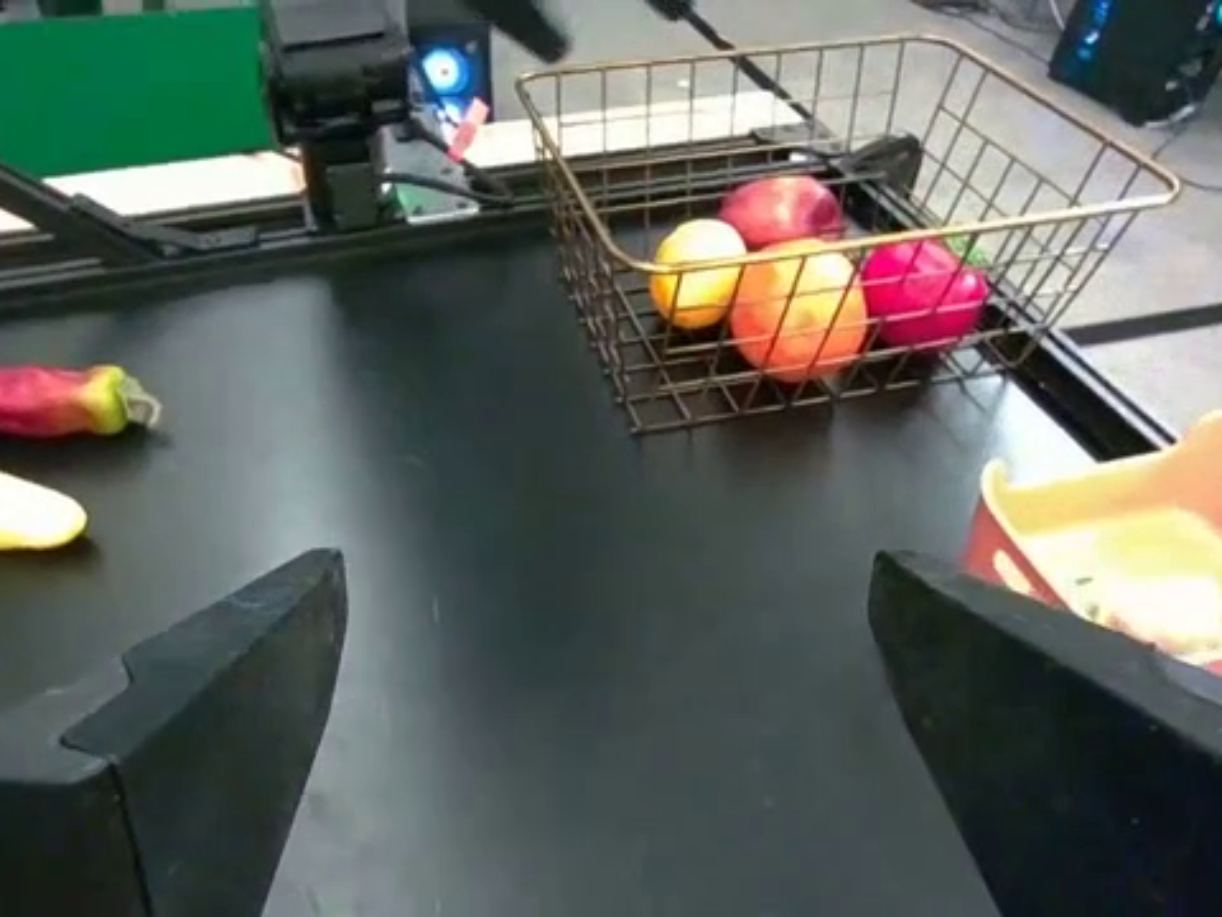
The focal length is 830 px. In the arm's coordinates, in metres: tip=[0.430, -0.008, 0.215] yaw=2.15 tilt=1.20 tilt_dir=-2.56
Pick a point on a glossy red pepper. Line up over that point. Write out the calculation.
Glossy red pepper: at (8, 398)
Where the gripper would land: below the image
Error right in the image: about -0.287 m
Error up in the image: about 0.258 m
Image right, in the arm's axes = (cos(yaw), sin(yaw)) = (cos(2.15), sin(2.15)) = (-0.547, 0.837)
Image up, in the arm's axes = (-sin(yaw), cos(yaw)) = (-0.837, -0.547)
Move = error right * image right + error up * image up = -0.287 * (-0.547, 0.837) + 0.258 * (-0.837, -0.547) = (-0.059, -0.381) m
Goal = tip + move = (0.430, -0.008) + (-0.059, -0.381) = (0.371, -0.389) m
Distance to move = sqrt((-0.059)^2 + (-0.381)^2) = 0.386 m
Lined up already (within 0.02 m)? 0.386 >= 0.02, so no
